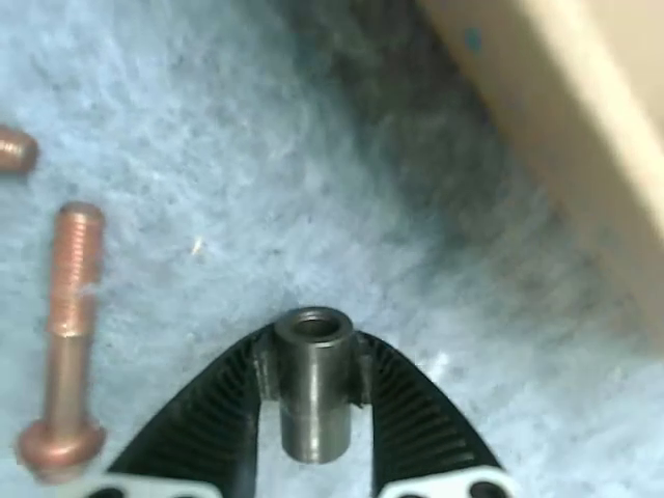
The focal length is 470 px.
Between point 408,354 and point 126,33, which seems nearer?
point 126,33

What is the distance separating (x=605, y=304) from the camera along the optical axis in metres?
0.11

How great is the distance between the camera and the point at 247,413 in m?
0.09

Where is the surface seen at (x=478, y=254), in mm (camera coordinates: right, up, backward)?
(31, -1, -109)

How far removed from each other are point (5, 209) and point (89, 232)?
22mm

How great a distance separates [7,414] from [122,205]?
0.250 feet

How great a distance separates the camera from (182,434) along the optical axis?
0.08 m

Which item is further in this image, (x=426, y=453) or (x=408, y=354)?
(x=408, y=354)

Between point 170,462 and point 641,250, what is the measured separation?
79mm

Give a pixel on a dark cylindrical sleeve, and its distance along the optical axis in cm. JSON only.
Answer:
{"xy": [314, 404], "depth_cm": 10.4}

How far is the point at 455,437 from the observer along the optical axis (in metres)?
0.09

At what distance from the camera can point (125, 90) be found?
9.5 centimetres

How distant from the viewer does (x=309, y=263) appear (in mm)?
110

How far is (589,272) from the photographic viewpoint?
0.362ft

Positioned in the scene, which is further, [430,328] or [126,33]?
[430,328]

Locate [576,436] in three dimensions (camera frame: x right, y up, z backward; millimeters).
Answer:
(65, -52, -131)

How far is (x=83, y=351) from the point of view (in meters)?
0.11
